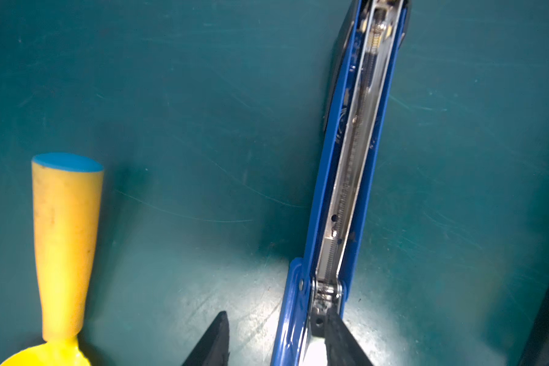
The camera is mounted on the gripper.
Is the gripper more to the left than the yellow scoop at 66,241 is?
no
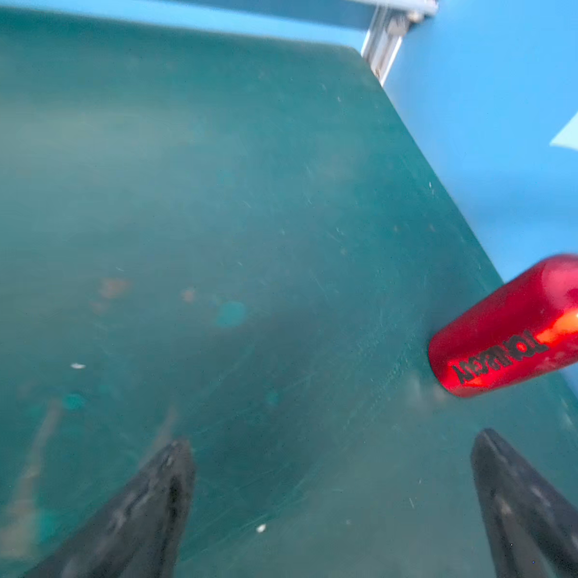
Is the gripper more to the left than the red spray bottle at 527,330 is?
yes
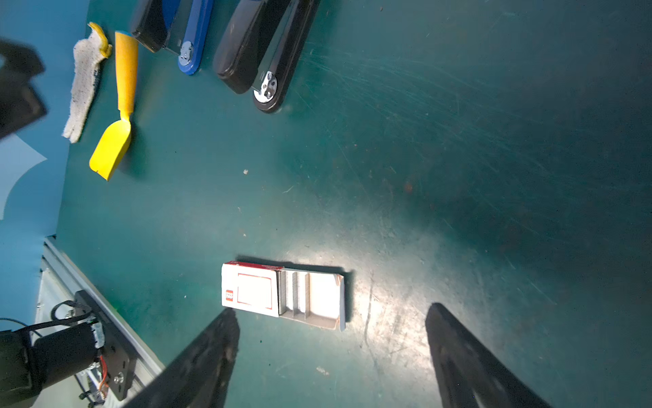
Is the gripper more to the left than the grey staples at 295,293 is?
no
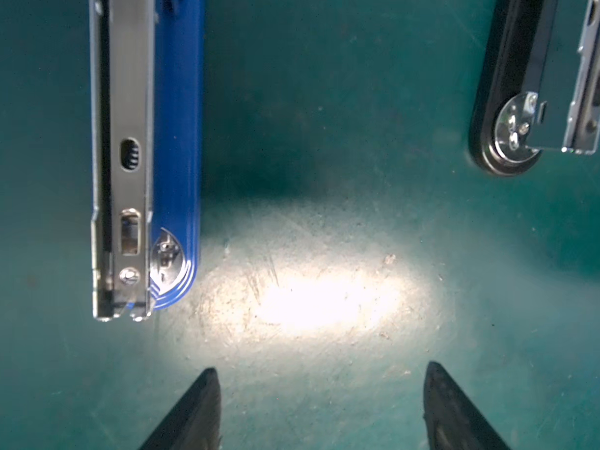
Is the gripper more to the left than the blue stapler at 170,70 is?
no
